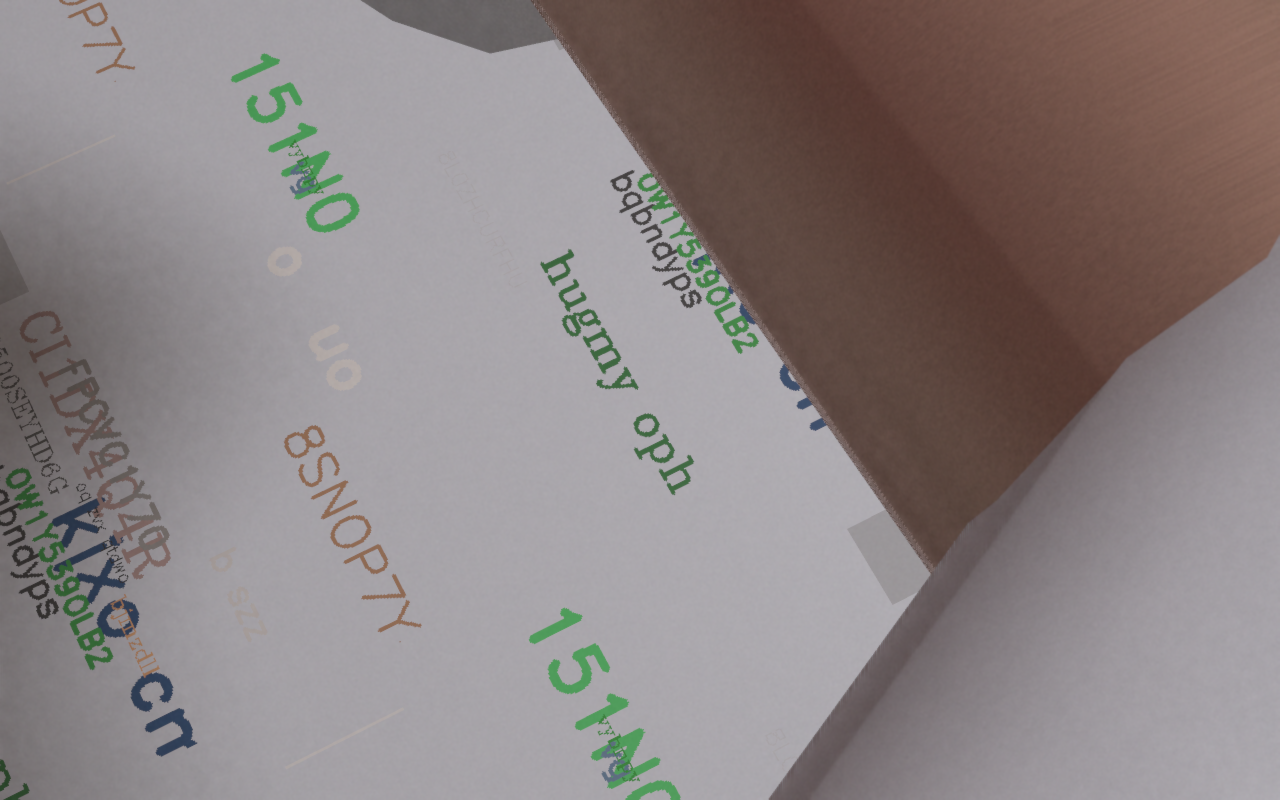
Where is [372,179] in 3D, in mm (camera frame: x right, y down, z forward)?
(-67, -55, 589)

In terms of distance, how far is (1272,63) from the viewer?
0.692 feet

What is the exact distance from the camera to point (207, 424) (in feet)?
1.847

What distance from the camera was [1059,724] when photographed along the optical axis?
0.173 metres

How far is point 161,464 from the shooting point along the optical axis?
22.01 inches

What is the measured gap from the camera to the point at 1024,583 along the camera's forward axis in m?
0.188

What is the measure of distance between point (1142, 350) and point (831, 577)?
1.141 feet

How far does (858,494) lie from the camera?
0.554 metres

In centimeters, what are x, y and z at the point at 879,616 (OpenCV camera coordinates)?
(5.5, 5.0, 54.2)

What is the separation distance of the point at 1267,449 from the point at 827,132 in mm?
65

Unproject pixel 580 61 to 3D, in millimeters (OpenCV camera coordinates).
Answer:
(-7, -40, 275)

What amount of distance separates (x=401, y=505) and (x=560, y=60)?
0.127m

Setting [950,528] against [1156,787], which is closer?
[1156,787]

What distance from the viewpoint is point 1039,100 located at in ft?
0.706

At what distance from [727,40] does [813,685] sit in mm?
313

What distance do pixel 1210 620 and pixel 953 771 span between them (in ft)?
0.073

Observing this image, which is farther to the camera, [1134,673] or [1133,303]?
[1133,303]

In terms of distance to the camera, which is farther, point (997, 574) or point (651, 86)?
point (651, 86)

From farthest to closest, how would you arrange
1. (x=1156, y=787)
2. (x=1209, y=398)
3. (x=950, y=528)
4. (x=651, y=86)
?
(x=651, y=86) → (x=950, y=528) → (x=1209, y=398) → (x=1156, y=787)

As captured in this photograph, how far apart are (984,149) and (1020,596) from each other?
48 millimetres

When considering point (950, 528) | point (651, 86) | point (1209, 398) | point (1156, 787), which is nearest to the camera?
point (1156, 787)

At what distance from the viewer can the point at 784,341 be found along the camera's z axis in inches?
9.61

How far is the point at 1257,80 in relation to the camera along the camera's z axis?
0.210 metres
